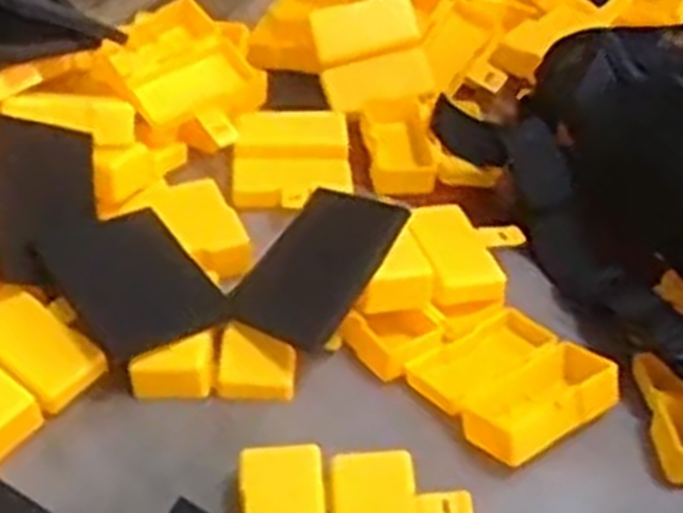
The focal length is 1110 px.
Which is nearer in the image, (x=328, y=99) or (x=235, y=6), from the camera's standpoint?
(x=328, y=99)

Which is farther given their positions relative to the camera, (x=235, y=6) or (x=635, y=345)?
(x=235, y=6)

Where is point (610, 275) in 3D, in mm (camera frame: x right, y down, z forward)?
(164, 12, 671)

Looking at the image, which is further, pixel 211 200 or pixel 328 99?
pixel 328 99

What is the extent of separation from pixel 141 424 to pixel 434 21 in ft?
1.338

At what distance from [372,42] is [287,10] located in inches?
3.88

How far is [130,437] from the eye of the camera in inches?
23.63

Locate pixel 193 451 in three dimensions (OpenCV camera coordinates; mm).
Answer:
(-78, 103, 589)

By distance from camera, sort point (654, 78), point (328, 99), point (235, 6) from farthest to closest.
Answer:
point (235, 6), point (328, 99), point (654, 78)

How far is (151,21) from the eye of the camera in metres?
0.789

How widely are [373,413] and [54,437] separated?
17.2cm

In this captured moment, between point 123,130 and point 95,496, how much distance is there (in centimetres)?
25.0

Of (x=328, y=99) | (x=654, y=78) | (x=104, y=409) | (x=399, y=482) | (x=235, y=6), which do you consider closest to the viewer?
(x=399, y=482)

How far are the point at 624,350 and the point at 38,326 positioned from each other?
1.079 feet

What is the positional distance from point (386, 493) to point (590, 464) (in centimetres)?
11.0

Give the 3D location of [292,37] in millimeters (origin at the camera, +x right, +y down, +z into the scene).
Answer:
(-37, -166, 852)

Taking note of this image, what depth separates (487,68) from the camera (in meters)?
0.852

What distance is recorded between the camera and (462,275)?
66.1 centimetres

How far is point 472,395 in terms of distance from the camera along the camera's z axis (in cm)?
60.5

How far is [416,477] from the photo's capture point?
56.2 cm

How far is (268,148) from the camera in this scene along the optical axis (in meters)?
0.769

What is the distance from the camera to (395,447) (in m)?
0.587

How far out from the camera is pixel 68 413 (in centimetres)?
61.4
